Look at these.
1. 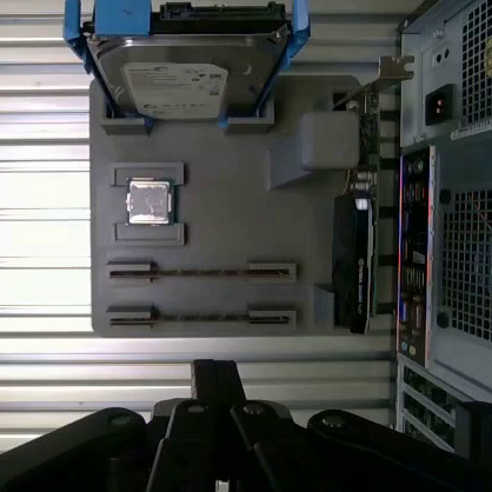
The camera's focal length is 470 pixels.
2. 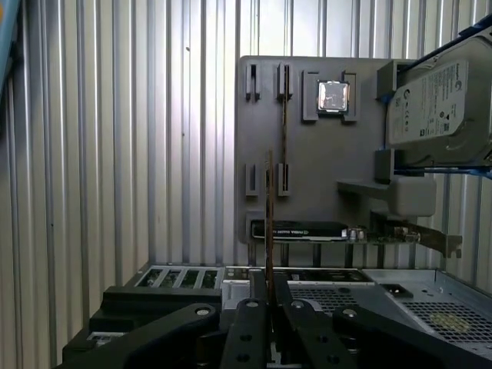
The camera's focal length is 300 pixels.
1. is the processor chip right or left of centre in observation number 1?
left
